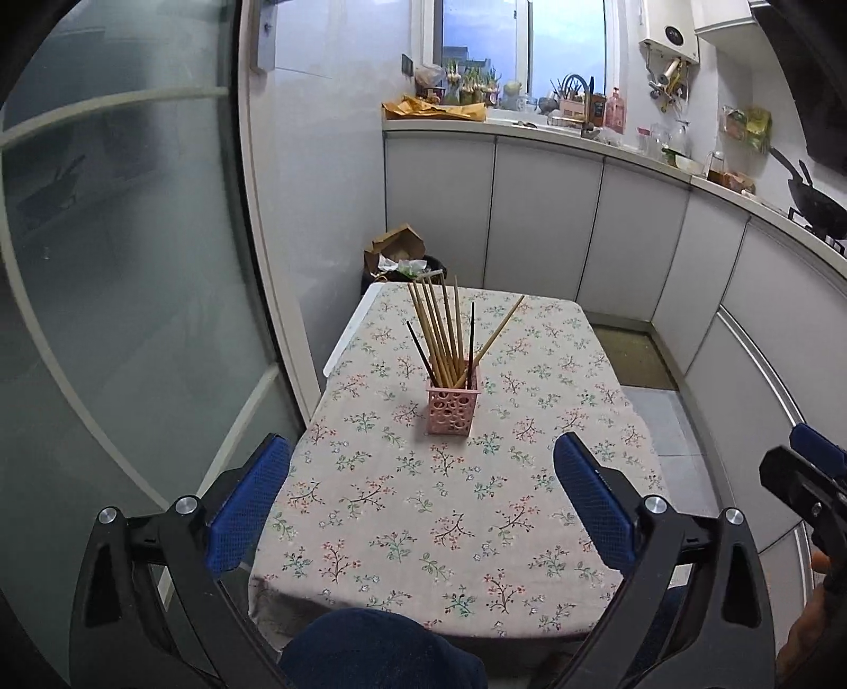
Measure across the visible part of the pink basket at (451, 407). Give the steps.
Physical size ≈ 6.9 cm
Edge pixels: (428, 401), (476, 401)
Apparent size = 476 − 428 = 48 px
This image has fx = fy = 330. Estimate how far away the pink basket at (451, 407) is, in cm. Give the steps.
Depth = focal length × physical size ÷ apparent size = 330 × 6.9 ÷ 48 = 47.4 cm
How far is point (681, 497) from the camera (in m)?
0.65
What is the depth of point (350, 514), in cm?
38.5
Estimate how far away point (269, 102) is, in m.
0.27
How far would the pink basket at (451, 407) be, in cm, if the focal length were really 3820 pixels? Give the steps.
Depth = focal length × physical size ÷ apparent size = 3820 × 6.9 ÷ 48 = 549.1 cm
